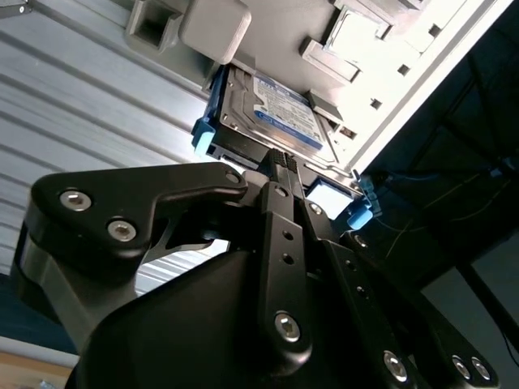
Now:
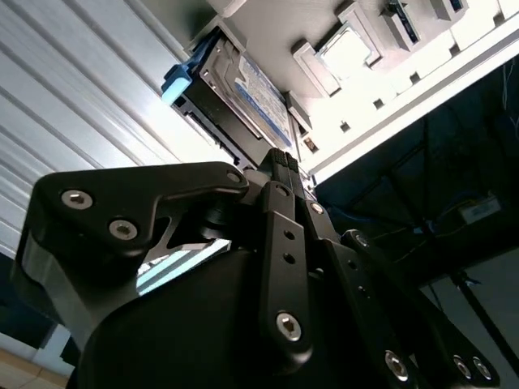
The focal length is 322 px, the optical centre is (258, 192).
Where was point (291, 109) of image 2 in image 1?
[316, 108]
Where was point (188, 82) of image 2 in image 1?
[212, 133]
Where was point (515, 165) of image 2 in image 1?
out of view
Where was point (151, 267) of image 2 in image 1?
hidden
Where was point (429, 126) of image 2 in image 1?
[476, 60]
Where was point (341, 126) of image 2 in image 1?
[372, 104]
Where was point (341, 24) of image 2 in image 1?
[340, 10]
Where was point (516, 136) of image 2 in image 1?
out of view
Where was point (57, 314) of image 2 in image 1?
on the gripper
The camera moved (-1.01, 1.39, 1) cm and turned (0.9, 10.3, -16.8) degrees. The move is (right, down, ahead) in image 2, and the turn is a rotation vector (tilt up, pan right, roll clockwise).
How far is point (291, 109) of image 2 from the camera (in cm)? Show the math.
Match in image 1: (316, 108)
Lens distortion: small
Without the rotation = (316, 108) rotated by (-0.9, -10.3, 16.8) degrees = (279, 127)
Parallax in y = 127 − 109 = 18 px
Pixels from centre = 127 − 192 = -65 px
Depth = (focal length × move down − pixels from centre × move ahead) / parallax = (322 × 1.39 − (-65) × 1) / 18 = (447.58 − (-65)) / 18 = 512.58 / 18 = 28.5 cm
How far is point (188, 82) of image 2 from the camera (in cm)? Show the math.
Match in image 1: (212, 133)
Lens distortion: small
Without the rotation = (212, 133) rotated by (-0.9, -10.3, 16.8) degrees = (171, 116)
Parallax in y = 116 − 82 = 34 px
Pixels from centre = 116 − 192 = -76 px
Depth = (focal length × move down − pixels from centre × move ahead) / parallax = (322 × 1.39 − (-76) × 1) / 34 = (447.58 − (-76)) / 34 = 523.58 / 34 = 15.4 cm
